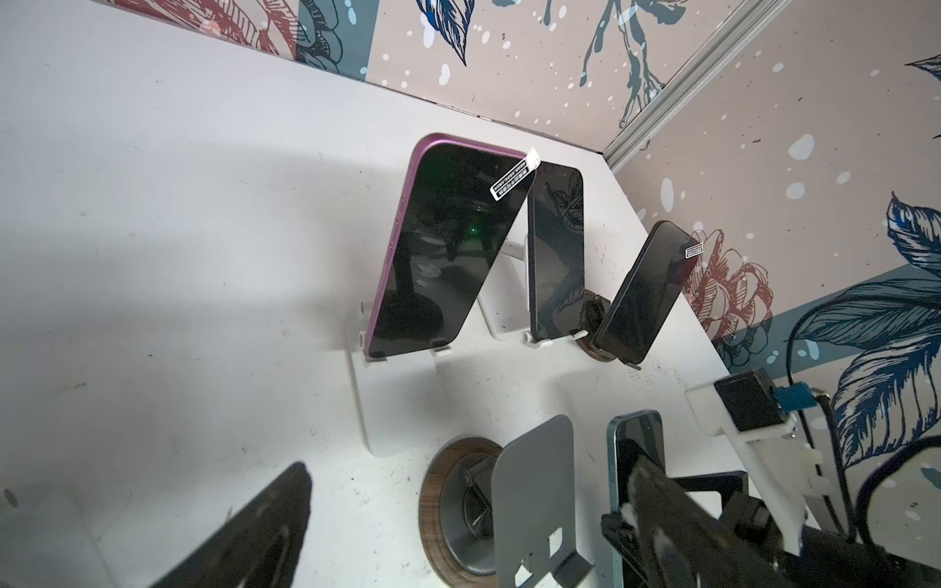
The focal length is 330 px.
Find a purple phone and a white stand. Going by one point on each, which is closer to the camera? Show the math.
Purple phone: at (452, 225), depth ≈ 17.7 cm
White stand: at (407, 409), depth ≈ 25.7 cm
Depths: 17.7 < 25.7
Closer to the camera: purple phone
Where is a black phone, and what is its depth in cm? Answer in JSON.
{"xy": [557, 209], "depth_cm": 29.7}
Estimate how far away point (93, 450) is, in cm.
17.3
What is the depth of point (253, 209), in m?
0.278
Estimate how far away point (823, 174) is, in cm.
49.7
